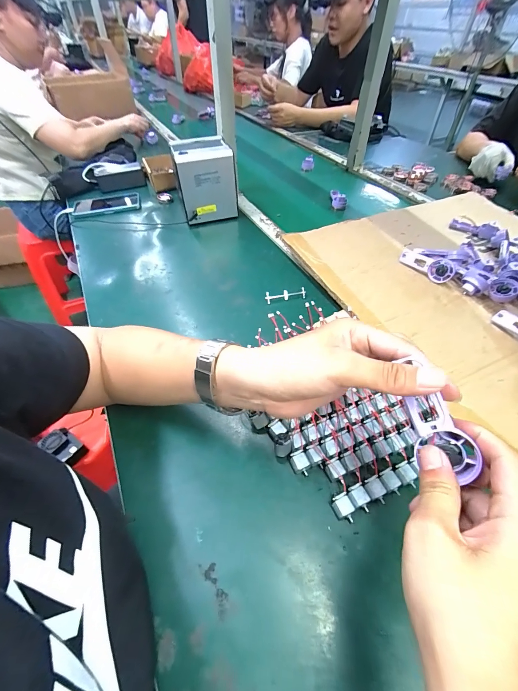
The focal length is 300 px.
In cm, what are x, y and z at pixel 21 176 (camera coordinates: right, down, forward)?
(-83.9, -59.8, 107.0)

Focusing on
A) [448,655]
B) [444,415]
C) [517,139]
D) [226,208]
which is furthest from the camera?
[517,139]

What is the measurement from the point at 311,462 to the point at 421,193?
0.884m

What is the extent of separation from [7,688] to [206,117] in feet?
5.958

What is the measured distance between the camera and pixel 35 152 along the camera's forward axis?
1013mm

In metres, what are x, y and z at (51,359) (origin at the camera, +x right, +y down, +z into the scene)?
(-0.193, 0.013, 0.281)

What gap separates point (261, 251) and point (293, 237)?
0.273 feet

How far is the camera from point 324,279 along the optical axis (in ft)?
1.706

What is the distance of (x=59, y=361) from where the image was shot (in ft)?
0.946

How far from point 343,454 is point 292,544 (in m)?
0.105

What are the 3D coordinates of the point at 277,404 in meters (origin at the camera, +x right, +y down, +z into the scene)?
(0.015, 0.046, 0.239)

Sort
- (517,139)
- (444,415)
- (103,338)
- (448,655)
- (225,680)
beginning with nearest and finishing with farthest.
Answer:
1. (448,655)
2. (444,415)
3. (225,680)
4. (103,338)
5. (517,139)

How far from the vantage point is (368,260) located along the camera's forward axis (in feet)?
1.878

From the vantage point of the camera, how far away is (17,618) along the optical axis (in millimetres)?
153

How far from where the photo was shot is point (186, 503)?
330mm

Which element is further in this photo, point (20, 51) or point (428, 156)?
point (428, 156)

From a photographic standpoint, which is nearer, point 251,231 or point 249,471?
point 249,471

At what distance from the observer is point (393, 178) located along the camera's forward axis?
0.946 m

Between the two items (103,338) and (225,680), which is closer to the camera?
(225,680)

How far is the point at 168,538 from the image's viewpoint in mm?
307

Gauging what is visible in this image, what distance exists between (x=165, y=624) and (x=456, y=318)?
541 mm

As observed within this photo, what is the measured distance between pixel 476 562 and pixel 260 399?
155 millimetres

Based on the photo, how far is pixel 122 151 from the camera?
36.39 inches
